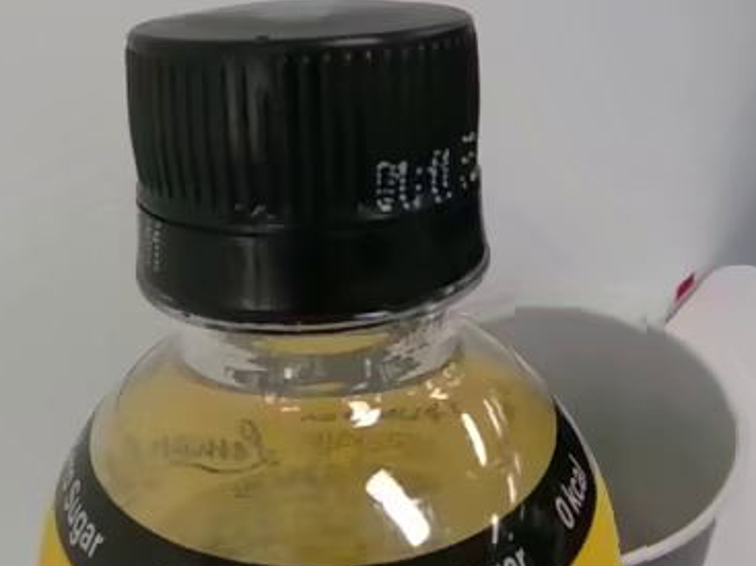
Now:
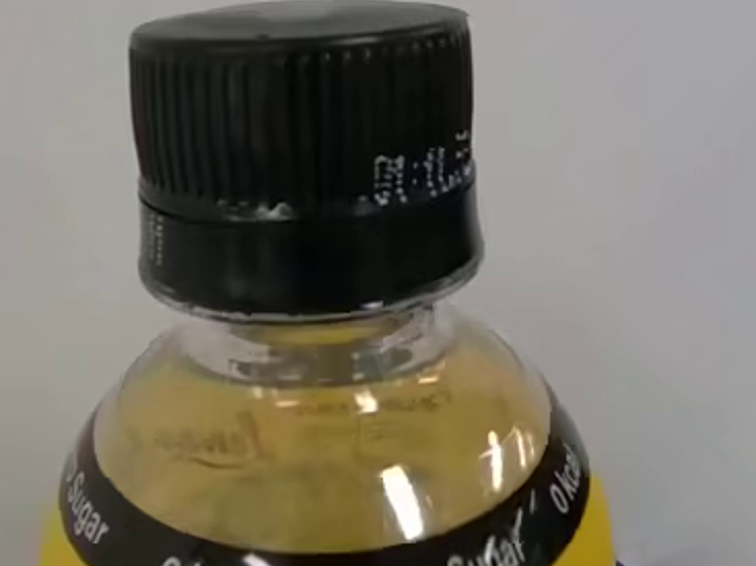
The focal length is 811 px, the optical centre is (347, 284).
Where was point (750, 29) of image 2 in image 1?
out of view
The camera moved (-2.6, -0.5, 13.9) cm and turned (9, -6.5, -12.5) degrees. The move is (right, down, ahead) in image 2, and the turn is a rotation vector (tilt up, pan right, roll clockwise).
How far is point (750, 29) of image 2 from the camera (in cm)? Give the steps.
Match in image 1: out of view, so can't triangulate
Depth by eye ~ 29.6 cm
